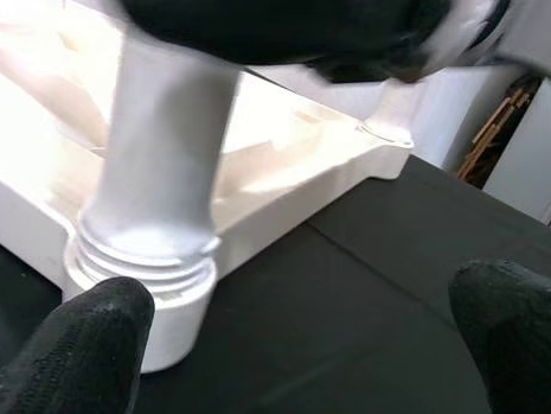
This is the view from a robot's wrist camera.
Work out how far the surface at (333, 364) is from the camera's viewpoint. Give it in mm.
approx. 215 mm
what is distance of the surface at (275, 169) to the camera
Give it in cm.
approx. 29.9 cm
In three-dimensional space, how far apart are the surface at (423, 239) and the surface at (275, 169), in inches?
approx. 5.7 in
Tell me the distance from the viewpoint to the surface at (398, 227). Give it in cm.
approx. 37.8 cm
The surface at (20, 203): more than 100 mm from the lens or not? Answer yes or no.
yes
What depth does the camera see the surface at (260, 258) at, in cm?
approx. 27.7 cm
